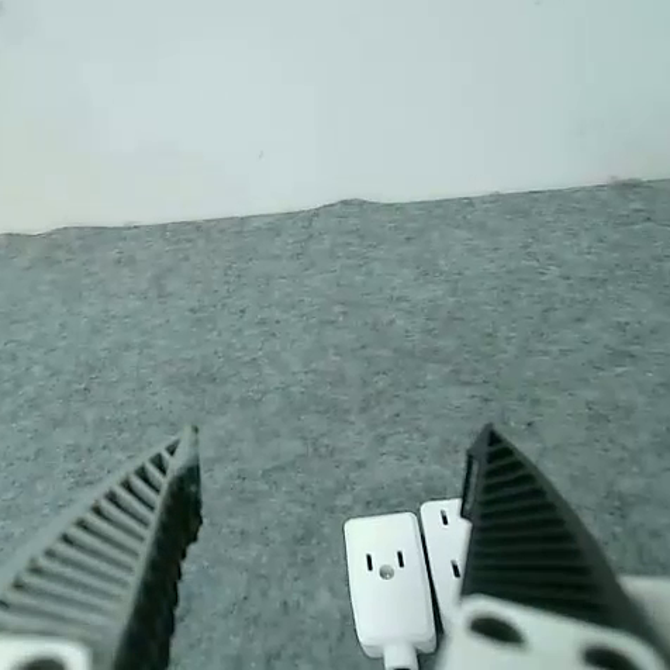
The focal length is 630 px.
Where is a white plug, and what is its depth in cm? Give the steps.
Location: (384, 549)
Edges: (350, 598), (430, 588)
Span in pixels = √((430 − 350)² + (598 − 588)²) = 81 px
Real span ≈ 3.0 cm
Distance from the camera = focal length × real span ÷ span in pixels = 630 × 3.0 ÷ 81 = 23.3 cm
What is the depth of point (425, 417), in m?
0.32
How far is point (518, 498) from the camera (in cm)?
10.2
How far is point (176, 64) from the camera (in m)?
0.43
